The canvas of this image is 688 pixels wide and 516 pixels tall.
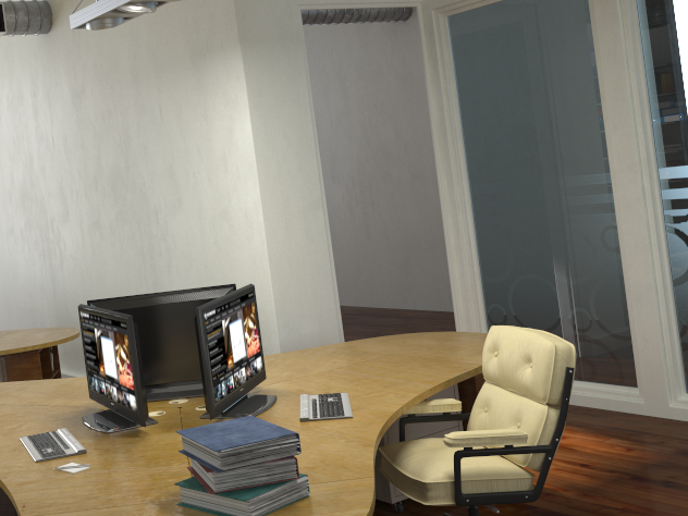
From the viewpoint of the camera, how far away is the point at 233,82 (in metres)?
6.71

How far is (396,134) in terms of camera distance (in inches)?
480

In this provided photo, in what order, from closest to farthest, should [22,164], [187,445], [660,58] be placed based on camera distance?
[187,445] → [660,58] → [22,164]

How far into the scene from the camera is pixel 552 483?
574 cm

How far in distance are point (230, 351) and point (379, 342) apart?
1.73m

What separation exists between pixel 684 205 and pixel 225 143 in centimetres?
288

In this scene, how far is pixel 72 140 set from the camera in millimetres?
8639

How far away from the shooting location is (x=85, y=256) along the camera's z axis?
345 inches

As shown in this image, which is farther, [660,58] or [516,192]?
[516,192]

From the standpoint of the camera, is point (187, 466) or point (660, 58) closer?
point (187, 466)

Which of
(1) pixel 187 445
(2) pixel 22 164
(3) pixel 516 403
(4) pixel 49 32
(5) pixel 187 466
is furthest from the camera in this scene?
(2) pixel 22 164

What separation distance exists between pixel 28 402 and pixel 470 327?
3786 millimetres

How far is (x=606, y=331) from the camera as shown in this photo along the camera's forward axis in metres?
7.19

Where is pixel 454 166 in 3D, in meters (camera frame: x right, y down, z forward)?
(0.81, -0.71, 7.82)

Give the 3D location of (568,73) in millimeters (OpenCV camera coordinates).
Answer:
(1468, -1256, 7056)

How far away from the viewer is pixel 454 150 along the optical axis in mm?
7794

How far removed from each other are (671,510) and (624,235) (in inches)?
83.2

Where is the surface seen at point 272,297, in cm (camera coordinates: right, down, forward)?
(-48, 27, 675)

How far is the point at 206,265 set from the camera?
7292 millimetres

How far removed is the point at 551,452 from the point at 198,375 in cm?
175

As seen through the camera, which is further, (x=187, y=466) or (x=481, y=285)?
(x=481, y=285)

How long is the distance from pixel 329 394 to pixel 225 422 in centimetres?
134

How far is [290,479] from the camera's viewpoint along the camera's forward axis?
3346 mm
